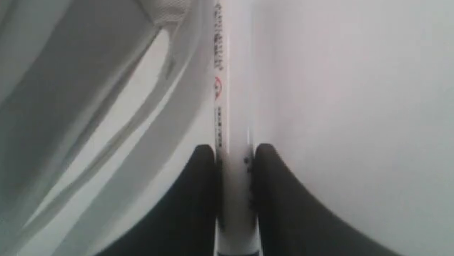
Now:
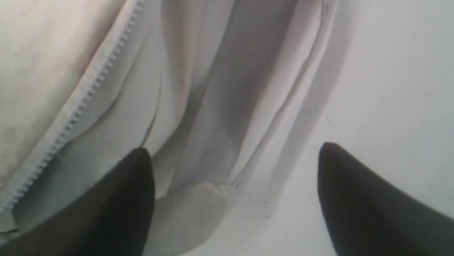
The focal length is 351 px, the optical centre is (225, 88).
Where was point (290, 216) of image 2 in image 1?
out of view
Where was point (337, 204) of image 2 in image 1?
on the gripper
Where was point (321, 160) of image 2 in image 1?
on the gripper
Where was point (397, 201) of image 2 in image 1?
on the gripper
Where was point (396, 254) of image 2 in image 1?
on the gripper
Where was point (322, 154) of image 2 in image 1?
on the gripper
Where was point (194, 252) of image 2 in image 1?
out of view
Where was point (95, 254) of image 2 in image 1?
on the gripper
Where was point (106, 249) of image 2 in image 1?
on the gripper
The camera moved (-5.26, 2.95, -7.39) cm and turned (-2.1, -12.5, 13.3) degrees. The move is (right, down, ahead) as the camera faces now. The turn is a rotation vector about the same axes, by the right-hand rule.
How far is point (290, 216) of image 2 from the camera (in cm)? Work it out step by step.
Match in image 1: out of view, so can't triangulate
Estimated depth: about 23.6 cm
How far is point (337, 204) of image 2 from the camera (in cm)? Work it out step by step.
Match in image 1: it moves with the camera, so can't triangulate
Estimated depth: about 10.1 cm
